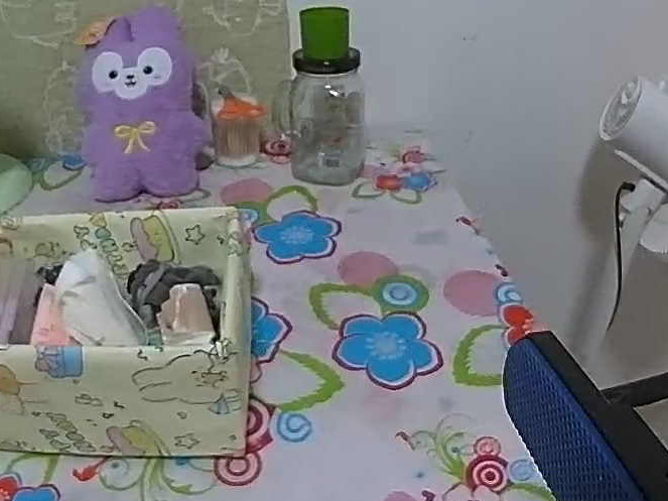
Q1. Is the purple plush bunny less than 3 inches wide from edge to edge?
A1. no

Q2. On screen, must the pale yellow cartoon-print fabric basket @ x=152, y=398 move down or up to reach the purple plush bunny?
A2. up

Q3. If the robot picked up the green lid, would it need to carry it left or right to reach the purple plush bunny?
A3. left

